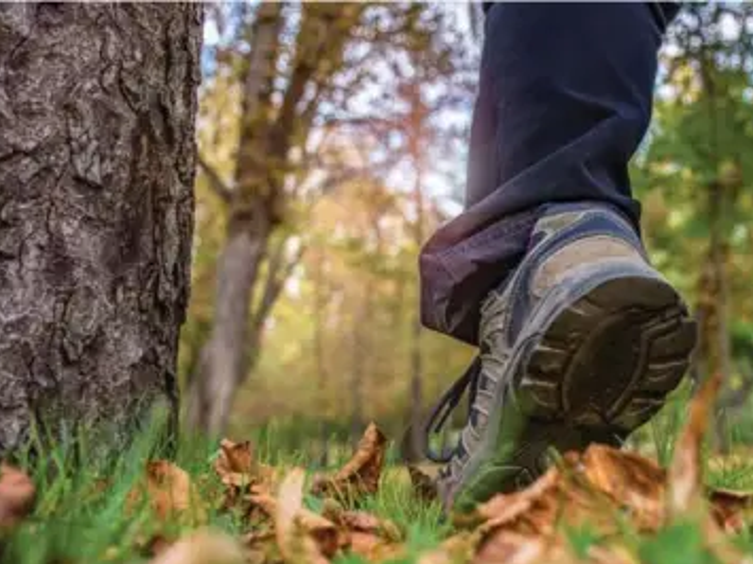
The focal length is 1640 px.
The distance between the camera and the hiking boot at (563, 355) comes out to 44 inches.
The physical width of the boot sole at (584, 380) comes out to 4 inches.
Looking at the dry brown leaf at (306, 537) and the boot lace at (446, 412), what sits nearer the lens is the dry brown leaf.
